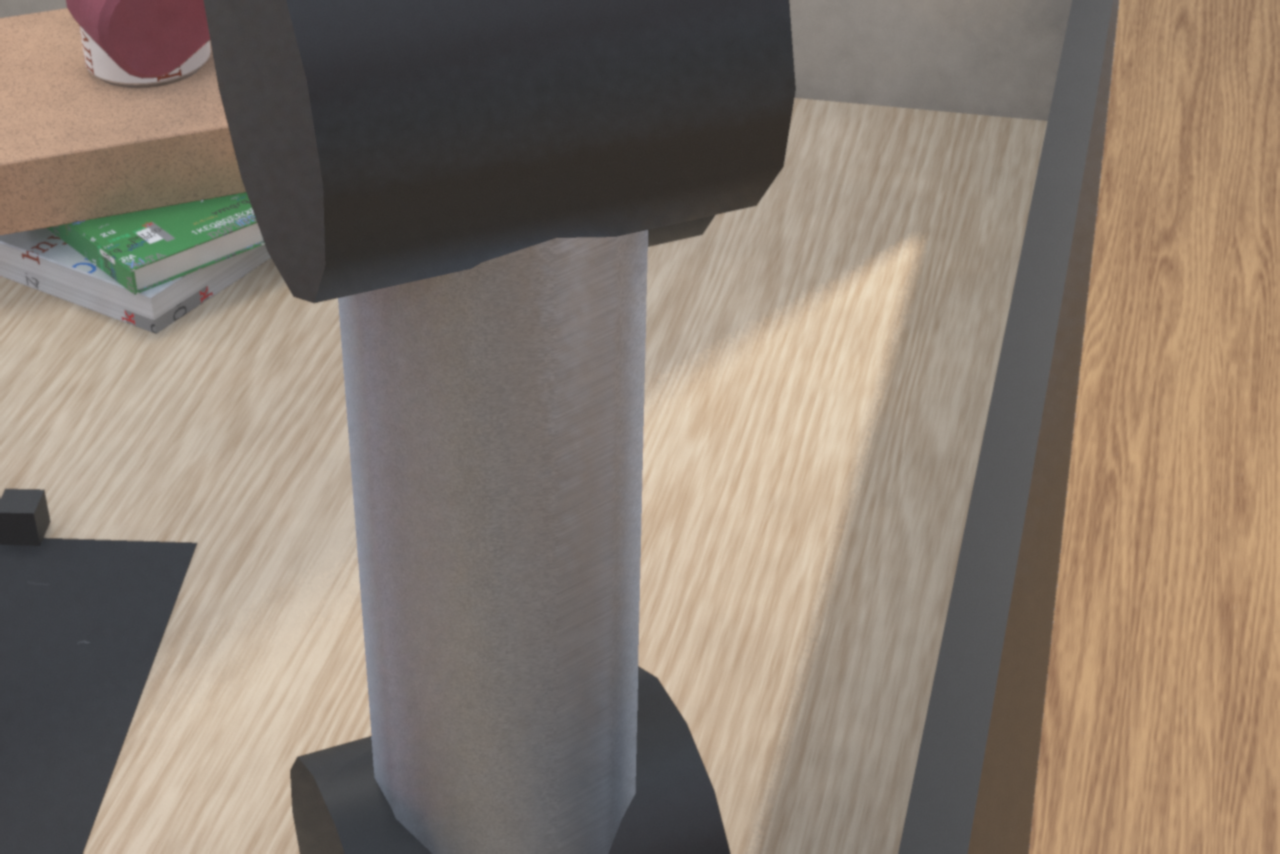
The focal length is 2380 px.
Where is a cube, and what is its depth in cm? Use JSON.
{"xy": [23, 517], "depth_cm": 104.1}
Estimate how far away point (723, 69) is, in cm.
53.5
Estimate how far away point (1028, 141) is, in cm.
135.2
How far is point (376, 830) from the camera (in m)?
0.696
